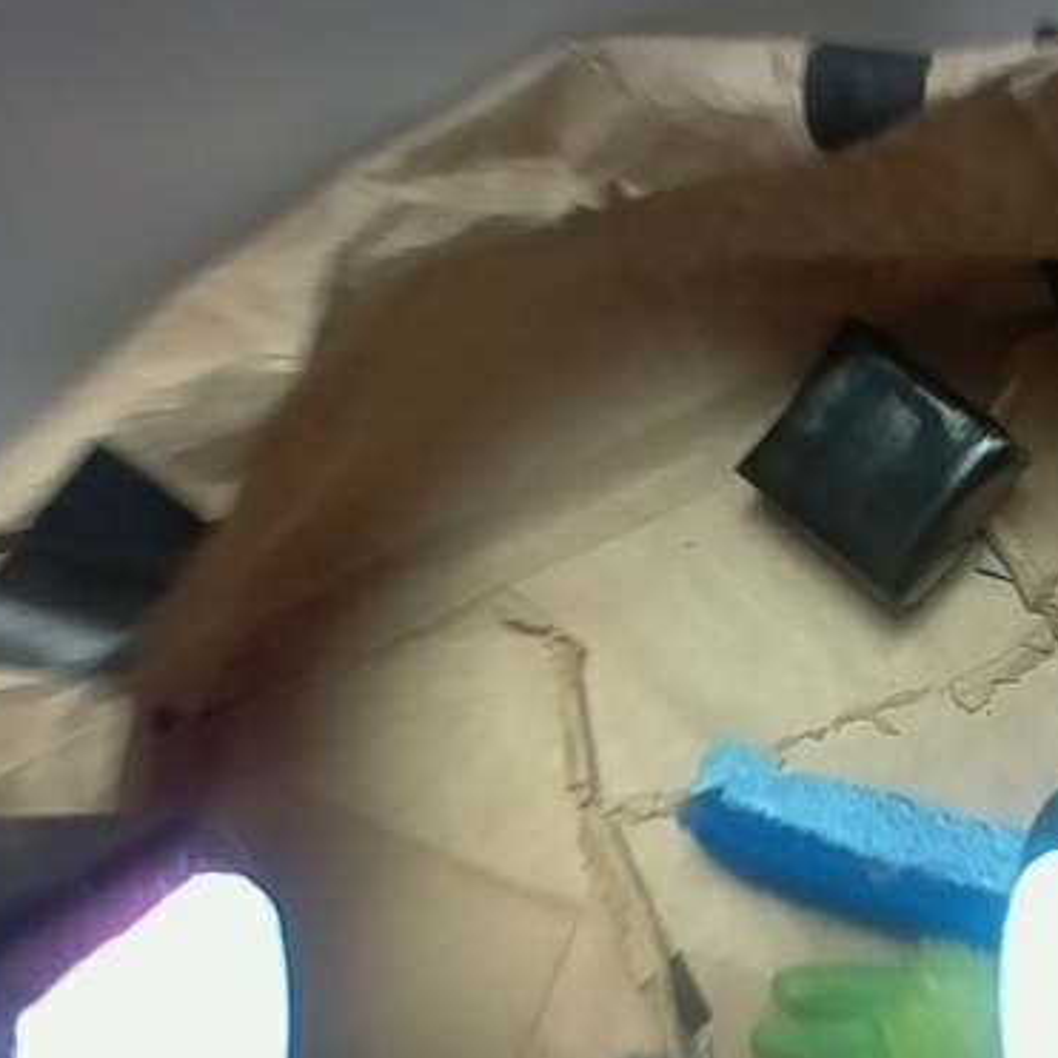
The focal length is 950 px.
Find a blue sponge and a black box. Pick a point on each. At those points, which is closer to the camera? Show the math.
Blue sponge: at (862, 851), depth ≈ 16.4 cm
Black box: at (879, 457), depth ≈ 19.4 cm
Depths: 16.4 < 19.4
Closer to the camera: blue sponge
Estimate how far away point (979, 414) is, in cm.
18.9
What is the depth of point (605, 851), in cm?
19.3
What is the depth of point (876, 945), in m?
0.169
